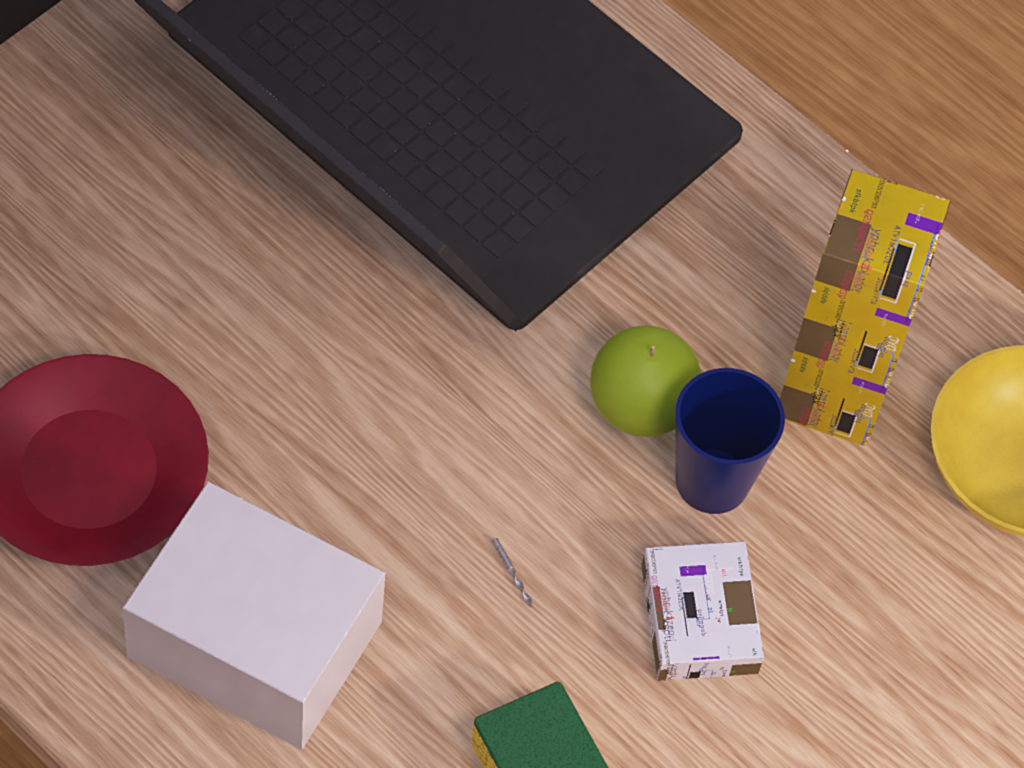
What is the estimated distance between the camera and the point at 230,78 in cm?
201.6

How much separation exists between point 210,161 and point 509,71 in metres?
0.228

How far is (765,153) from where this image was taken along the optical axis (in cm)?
221.8

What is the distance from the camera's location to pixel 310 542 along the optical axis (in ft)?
6.402

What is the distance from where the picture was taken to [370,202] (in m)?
2.058

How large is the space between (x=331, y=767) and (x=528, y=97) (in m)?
0.536

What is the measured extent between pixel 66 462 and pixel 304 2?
0.412 meters

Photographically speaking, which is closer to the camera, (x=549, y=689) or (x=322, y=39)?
(x=549, y=689)

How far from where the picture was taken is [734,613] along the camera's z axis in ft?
6.563

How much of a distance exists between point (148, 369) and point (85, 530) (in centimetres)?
12.3

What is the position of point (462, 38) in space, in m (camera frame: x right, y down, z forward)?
(-0.036, -0.253, 2.235)

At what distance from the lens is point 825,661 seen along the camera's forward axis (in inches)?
79.46

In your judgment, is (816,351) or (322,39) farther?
(322,39)

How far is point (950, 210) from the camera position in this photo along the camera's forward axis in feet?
9.689

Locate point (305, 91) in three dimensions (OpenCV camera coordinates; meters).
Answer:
(-0.149, -0.211, 2.201)

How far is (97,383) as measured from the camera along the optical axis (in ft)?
6.793
